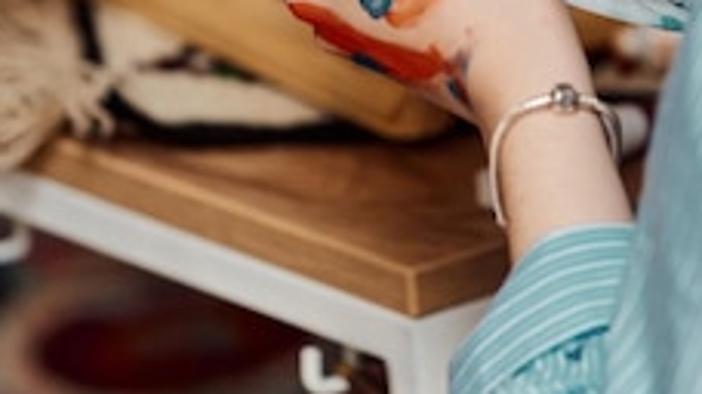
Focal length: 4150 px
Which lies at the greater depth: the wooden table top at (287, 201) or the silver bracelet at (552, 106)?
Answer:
The wooden table top.
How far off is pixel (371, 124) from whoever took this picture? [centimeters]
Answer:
211.0 centimeters.
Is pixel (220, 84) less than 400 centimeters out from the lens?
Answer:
Yep.
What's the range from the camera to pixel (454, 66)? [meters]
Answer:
1.658 meters.
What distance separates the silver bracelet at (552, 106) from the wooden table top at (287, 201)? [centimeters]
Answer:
42.5 centimeters.
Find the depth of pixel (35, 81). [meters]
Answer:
2.124 meters.
